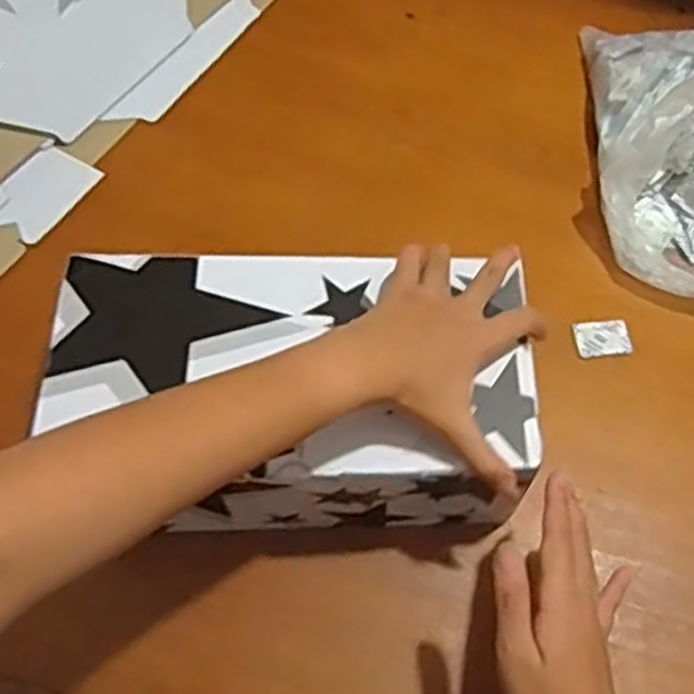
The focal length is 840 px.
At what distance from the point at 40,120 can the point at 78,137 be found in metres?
0.031

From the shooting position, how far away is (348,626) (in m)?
0.522

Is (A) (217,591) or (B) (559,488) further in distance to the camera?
(A) (217,591)

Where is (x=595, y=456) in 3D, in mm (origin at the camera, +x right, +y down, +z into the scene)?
(177, 78, 582)

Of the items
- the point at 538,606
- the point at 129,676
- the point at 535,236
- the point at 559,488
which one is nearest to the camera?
the point at 538,606

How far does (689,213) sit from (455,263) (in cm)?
25.0

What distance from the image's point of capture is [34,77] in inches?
26.79

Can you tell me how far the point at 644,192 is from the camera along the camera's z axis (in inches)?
25.82

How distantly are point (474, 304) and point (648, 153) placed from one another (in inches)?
9.47

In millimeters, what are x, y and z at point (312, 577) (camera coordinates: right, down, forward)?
(-19, 143, 534)

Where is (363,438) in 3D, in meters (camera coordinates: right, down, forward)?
(0.011, 0.053, 0.487)

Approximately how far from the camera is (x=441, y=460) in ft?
1.539

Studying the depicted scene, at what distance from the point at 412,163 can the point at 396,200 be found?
37mm

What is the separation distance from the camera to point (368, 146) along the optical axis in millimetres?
710

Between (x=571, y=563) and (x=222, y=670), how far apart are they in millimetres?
221

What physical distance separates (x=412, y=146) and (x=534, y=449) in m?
0.332

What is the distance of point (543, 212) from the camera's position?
676mm

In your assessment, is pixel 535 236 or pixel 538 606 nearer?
pixel 538 606

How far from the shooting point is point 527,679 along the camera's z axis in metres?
0.403

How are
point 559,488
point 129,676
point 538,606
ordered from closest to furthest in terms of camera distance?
point 538,606 < point 559,488 < point 129,676

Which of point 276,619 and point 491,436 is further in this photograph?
point 276,619

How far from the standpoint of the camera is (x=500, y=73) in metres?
0.740

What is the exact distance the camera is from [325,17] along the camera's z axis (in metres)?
0.767
